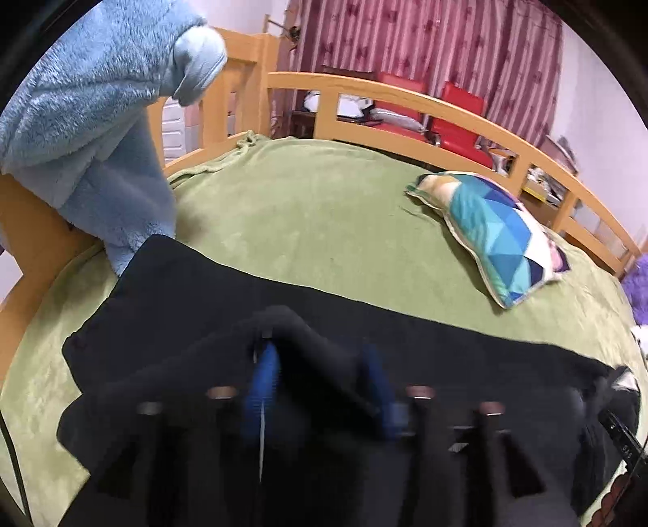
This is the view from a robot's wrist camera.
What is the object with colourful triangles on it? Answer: a pillow
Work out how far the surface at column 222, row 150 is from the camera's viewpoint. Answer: By my estimate, the surface at column 222, row 150 is 58.4 centimeters from the camera.
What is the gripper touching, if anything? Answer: black fabric item
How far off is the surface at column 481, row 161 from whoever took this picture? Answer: The range from the camera to the surface at column 481, row 161 is 121.9 centimeters.
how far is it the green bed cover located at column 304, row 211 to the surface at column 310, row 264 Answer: The estimated distance from the surface at column 310, row 264 to the green bed cover located at column 304, row 211 is 13.6 centimeters.
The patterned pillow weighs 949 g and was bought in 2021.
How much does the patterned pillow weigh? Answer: 949 g
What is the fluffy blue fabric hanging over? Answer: the wooden bed rail
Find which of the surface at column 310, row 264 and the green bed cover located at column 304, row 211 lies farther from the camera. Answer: Between the surface at column 310, row 264 and the green bed cover located at column 304, row 211, the greater distance from the camera belongs to the green bed cover located at column 304, row 211.
